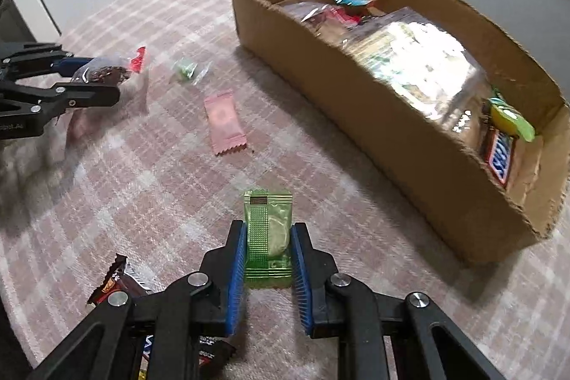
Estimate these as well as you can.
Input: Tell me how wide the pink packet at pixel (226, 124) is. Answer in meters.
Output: 0.021 meters
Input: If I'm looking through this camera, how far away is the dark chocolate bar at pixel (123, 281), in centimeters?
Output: 10.6 centimeters
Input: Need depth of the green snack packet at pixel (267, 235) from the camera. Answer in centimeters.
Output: 12.4 centimeters
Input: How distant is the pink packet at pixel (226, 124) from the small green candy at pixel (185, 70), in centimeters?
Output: 7.6 centimeters
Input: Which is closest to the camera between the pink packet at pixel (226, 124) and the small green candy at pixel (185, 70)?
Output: the pink packet
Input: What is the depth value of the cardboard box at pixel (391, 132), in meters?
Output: 0.116 meters
